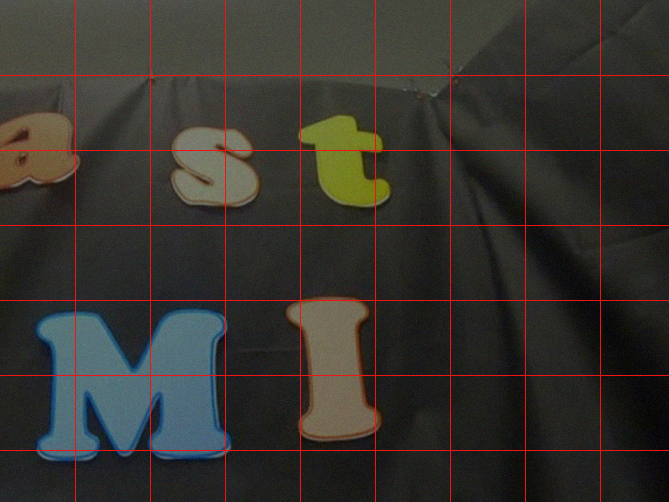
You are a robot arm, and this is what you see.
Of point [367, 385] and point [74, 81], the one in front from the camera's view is point [367, 385].
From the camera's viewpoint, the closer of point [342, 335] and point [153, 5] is point [342, 335].
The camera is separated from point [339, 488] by eighty-three centimetres.
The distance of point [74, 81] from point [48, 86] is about six centimetres.
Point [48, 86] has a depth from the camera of one hundred six centimetres.
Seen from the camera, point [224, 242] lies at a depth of ninety-eight centimetres.
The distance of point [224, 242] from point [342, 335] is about thirty centimetres.
